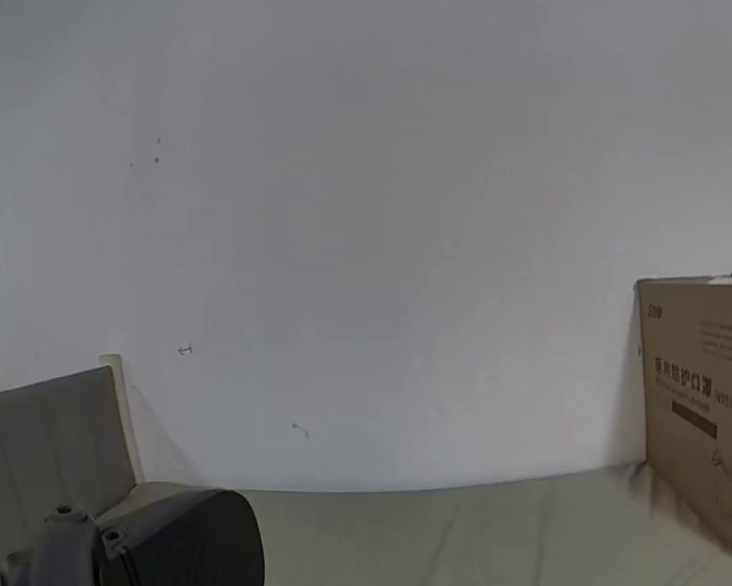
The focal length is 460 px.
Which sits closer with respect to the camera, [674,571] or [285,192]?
[674,571]

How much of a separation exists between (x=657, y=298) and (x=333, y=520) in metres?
0.94

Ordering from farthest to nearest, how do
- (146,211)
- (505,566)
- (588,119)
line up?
(146,211)
(588,119)
(505,566)

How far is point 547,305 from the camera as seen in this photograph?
3.540 ft

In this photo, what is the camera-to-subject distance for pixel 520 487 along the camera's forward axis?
1.06 meters

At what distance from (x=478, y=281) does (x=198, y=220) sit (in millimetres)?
803

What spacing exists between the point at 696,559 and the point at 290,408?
102.0 cm

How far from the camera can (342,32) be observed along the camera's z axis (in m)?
1.18

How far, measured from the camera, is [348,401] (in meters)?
1.21

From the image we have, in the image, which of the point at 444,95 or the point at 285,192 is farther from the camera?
the point at 285,192

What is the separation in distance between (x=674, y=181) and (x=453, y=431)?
0.88m

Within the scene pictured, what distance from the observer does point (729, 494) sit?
1.940 feet

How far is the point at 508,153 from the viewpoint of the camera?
1085 millimetres

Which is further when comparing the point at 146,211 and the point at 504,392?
the point at 146,211

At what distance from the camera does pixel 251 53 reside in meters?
1.25

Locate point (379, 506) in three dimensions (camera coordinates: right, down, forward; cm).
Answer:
(0.5, 52.5, 108.8)

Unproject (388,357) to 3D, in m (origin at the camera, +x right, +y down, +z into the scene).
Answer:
(0.053, 0.162, 1.177)

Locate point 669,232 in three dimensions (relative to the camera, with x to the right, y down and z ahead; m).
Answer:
(0.769, -0.154, 0.992)

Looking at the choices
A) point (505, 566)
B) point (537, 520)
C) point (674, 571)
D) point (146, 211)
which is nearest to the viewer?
point (674, 571)

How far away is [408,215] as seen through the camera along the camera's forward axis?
45.31 inches

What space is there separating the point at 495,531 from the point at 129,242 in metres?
1.27

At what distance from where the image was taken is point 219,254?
1.28 meters

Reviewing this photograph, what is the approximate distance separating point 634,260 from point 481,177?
45.2 centimetres
